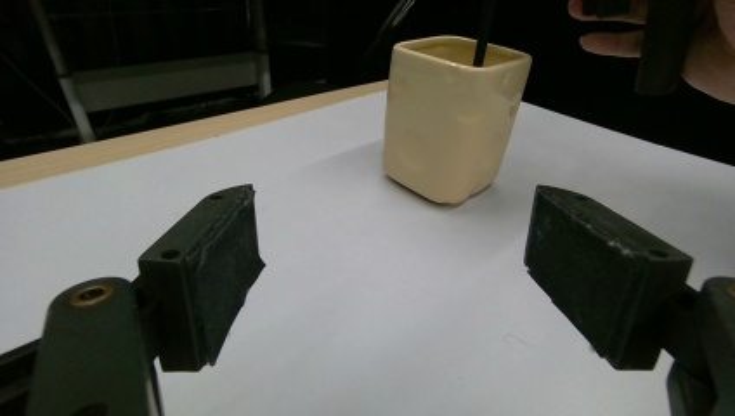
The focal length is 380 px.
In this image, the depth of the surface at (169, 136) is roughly 42.2 cm.
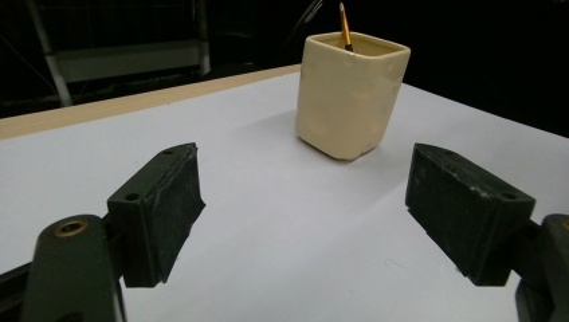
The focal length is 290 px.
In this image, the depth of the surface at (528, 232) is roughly 7.2 cm.
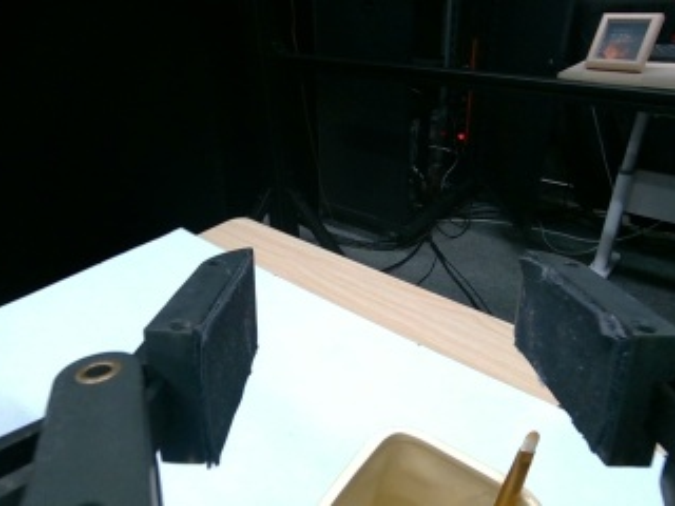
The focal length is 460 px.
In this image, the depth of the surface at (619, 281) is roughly 153.9 cm.
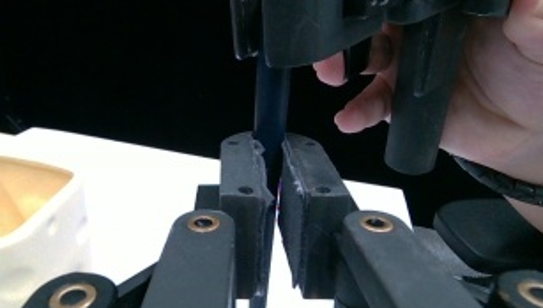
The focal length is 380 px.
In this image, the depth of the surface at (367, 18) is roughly 9.4 cm.
